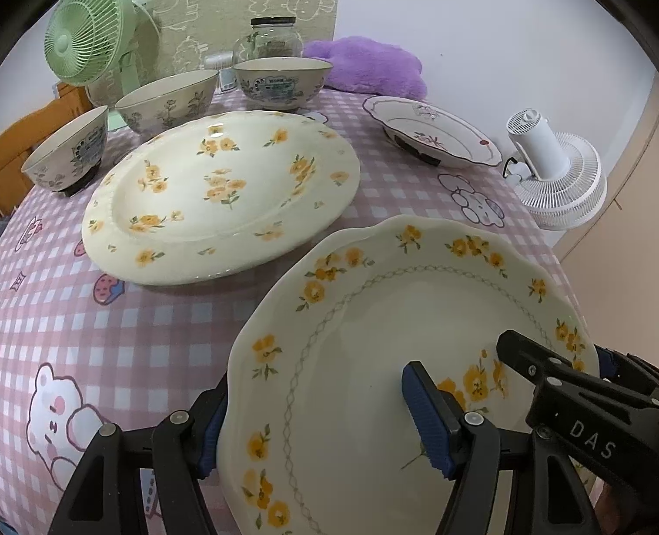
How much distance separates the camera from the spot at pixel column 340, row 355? I'd say 112 millimetres.
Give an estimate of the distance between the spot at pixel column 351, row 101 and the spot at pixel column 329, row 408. ~412 millimetres
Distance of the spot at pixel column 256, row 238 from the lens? Roughly 123 millimetres.
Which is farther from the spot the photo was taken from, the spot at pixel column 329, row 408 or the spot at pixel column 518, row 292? The spot at pixel column 518, row 292 is deeper.
